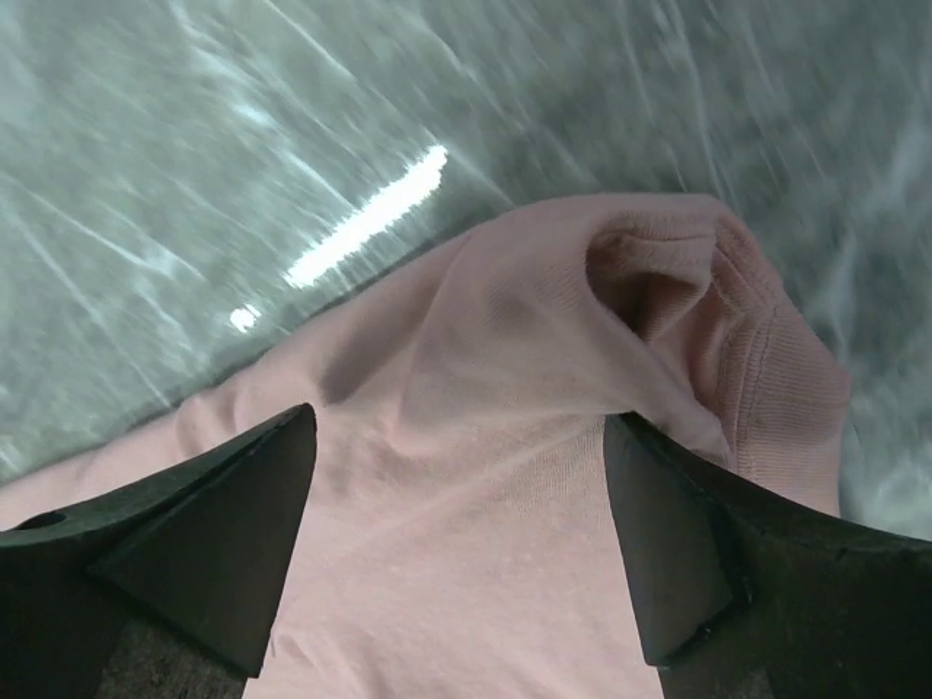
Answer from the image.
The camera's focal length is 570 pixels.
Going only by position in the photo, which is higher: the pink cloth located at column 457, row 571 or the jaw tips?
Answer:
the jaw tips
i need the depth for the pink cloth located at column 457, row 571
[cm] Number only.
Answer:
19.0
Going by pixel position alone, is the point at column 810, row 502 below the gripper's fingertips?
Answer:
yes
